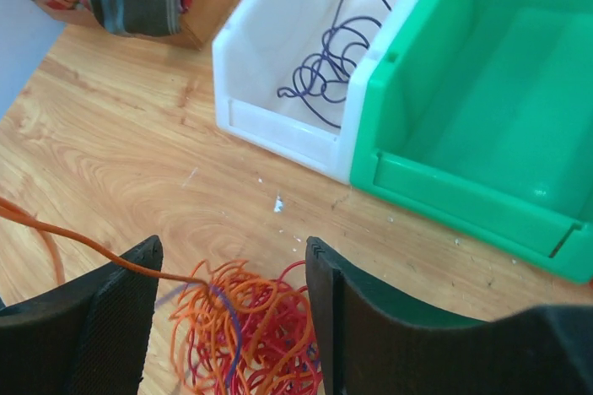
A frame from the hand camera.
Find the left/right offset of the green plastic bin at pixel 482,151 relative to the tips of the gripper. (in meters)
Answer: Right by 0.151 meters.
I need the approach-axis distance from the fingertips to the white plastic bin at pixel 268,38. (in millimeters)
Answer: 193 millimeters.
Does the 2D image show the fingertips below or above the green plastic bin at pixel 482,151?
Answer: Below.
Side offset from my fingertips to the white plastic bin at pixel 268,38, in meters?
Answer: Right by 0.020 meters.
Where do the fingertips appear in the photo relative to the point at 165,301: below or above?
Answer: Above.
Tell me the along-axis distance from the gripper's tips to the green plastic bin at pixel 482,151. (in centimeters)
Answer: 8.8 centimeters.
